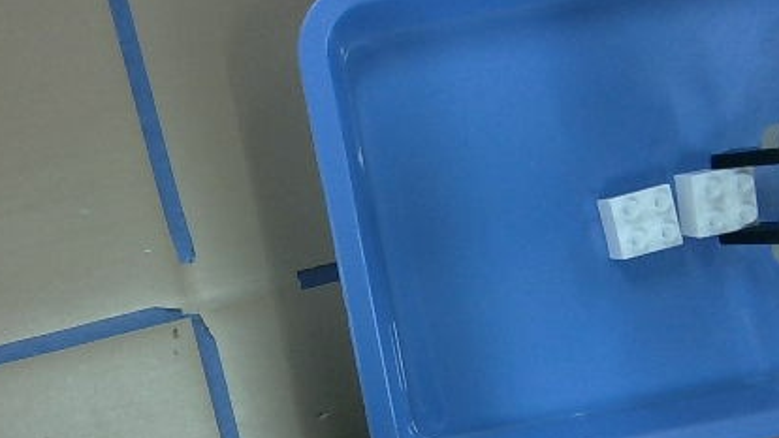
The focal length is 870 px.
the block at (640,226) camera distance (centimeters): 44.4
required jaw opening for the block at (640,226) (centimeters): 3.6
